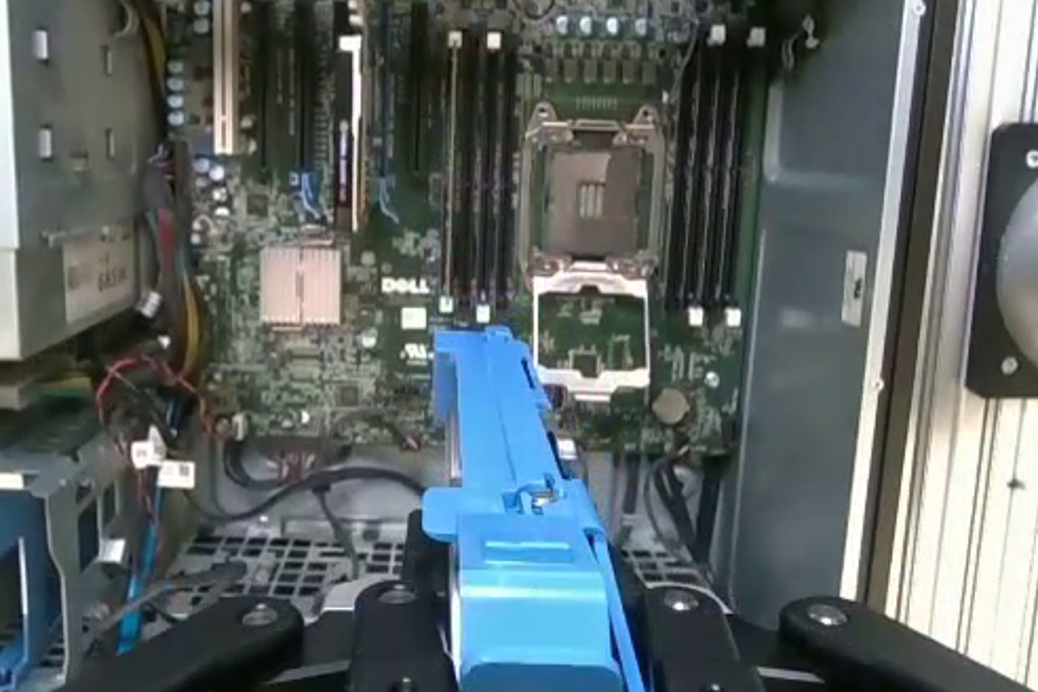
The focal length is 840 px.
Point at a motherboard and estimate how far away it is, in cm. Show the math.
Location: (482, 117)
Endpoints: (192, 169), (756, 174)
Apparent size = √((756 − 192)² + (174 − 169)²) = 564 px
Real size ≈ 30.9 cm
Distance = focal length × real size / apparent size = 840 × 30.9 / 564 = 46.0 cm
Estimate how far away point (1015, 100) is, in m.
0.48
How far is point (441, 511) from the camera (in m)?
0.13
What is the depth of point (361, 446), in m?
0.50
